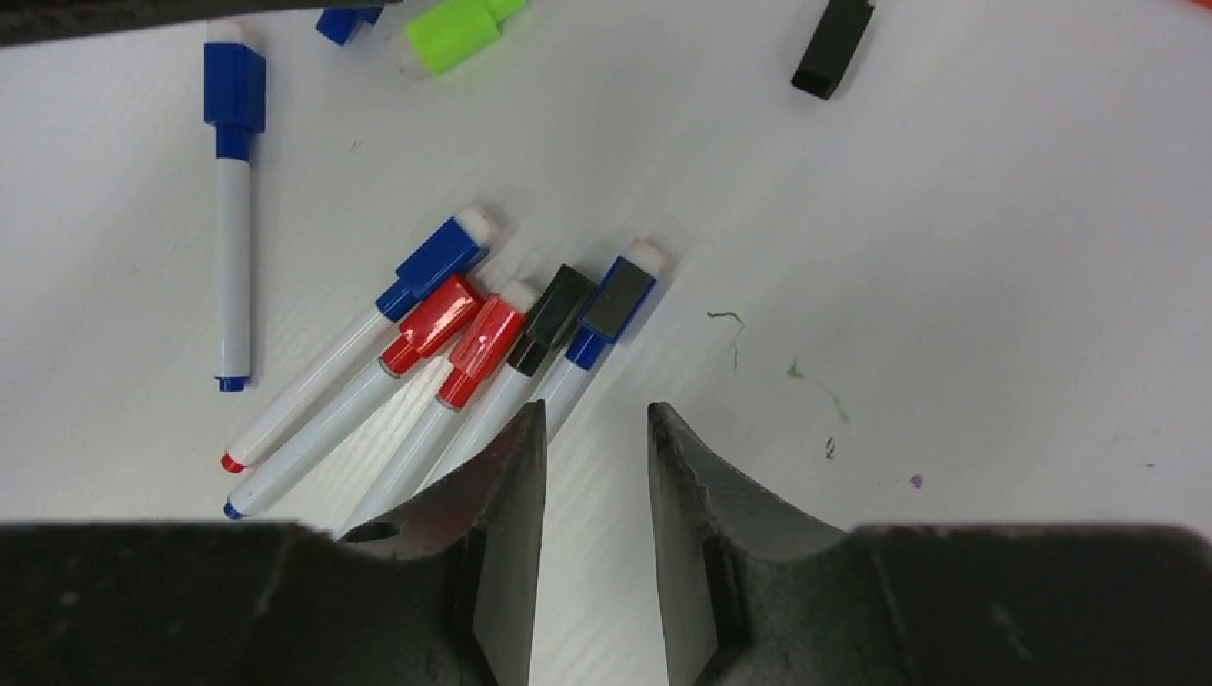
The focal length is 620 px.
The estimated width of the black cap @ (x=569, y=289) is 0.013 m.
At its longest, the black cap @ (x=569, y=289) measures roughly 0.034 m.
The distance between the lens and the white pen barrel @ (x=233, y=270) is 0.190 m.
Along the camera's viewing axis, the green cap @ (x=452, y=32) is 0.175 m out.
